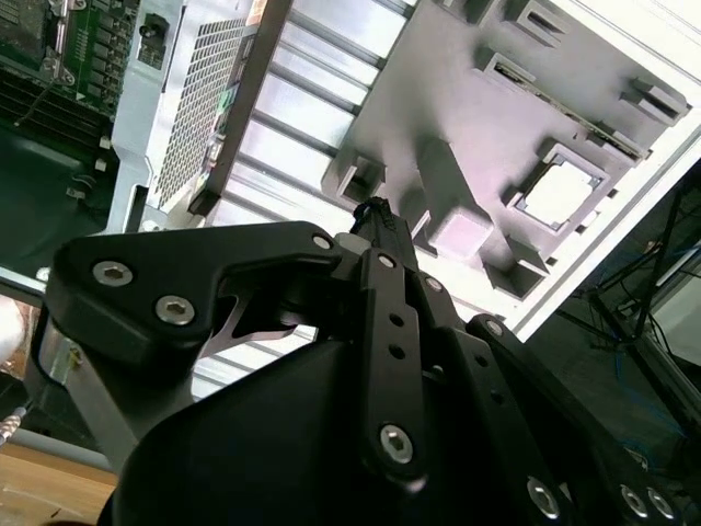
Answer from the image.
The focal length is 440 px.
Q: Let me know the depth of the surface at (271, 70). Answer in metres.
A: 0.34 metres
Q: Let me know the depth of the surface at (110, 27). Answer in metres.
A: 0.30 metres
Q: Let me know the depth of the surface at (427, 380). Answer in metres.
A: 0.09 metres
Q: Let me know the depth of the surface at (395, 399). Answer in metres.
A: 0.07 metres
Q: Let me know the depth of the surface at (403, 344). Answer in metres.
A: 0.09 metres
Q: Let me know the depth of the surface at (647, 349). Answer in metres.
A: 1.09 metres
